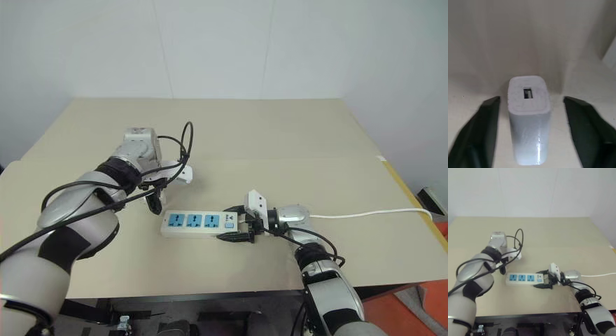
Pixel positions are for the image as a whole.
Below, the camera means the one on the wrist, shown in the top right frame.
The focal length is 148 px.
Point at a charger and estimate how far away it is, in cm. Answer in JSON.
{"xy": [529, 116], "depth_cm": 8.0}
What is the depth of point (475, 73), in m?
0.101
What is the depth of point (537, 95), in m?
0.088
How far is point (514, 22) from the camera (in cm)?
8.4
